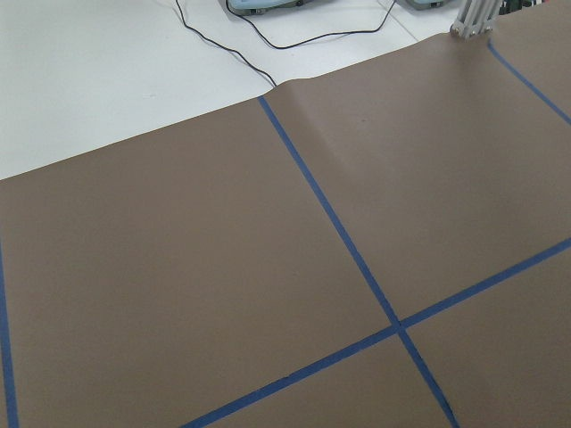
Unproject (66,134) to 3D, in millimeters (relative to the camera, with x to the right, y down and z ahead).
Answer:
(-396, -149, 747)

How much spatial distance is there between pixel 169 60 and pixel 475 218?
26.13 inches

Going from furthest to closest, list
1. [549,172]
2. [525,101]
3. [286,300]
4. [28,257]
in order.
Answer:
1. [525,101]
2. [549,172]
3. [28,257]
4. [286,300]

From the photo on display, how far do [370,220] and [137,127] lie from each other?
0.470 m

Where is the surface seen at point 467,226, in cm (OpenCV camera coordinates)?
(22.8, 1.3, 52.1)

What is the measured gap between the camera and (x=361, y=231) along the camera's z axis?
51.9 centimetres

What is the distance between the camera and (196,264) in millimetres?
499

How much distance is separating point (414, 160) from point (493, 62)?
259 millimetres

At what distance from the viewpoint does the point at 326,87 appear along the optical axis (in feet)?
2.138

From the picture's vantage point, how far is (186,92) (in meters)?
0.802

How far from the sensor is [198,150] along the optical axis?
1.934 ft

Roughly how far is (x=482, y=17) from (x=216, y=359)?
0.666 meters

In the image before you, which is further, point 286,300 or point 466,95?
point 466,95

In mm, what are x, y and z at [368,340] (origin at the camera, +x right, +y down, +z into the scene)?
(89, 134, 450)

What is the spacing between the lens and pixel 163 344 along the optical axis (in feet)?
1.476

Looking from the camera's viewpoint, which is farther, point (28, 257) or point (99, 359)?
point (28, 257)

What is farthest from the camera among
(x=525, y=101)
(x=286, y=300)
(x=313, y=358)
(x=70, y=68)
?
(x=70, y=68)

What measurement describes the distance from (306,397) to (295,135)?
1.150 ft

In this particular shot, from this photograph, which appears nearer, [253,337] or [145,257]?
[253,337]

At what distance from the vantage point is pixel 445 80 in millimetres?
657

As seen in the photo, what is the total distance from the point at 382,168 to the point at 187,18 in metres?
0.627

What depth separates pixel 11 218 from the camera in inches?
21.05

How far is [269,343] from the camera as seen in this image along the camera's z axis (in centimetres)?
44.9
